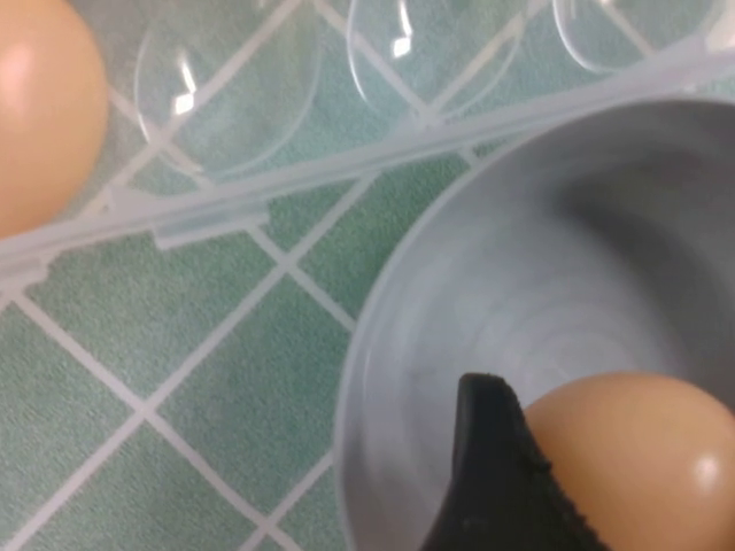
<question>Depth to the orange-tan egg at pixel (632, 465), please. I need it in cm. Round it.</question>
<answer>10</answer>
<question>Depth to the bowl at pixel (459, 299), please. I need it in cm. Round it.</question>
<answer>17</answer>
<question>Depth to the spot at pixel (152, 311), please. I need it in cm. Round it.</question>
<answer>16</answer>
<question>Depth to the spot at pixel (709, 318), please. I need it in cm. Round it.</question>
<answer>16</answer>
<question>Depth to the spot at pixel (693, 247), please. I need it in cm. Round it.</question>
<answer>16</answer>
